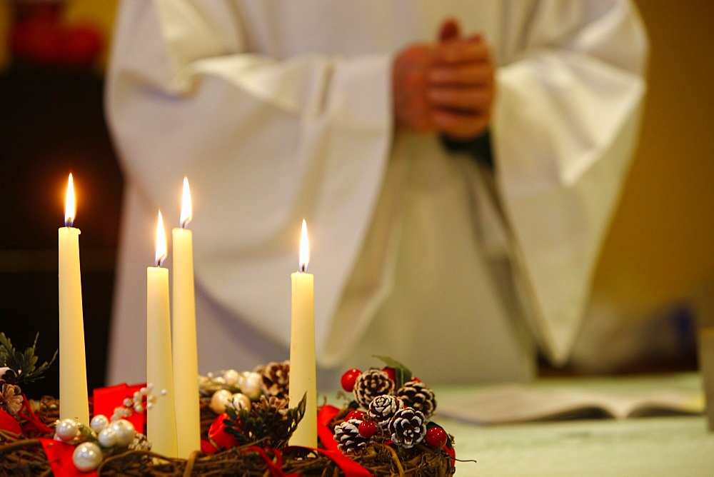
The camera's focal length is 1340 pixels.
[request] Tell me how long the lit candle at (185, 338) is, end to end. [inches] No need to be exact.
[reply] 10 inches
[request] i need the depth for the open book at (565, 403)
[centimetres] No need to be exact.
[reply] 180 centimetres
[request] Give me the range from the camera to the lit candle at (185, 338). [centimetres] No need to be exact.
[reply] 119 centimetres
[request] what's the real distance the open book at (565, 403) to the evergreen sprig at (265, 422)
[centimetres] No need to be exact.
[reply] 77 centimetres
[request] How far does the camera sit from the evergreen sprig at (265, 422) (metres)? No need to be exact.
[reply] 1.13 metres
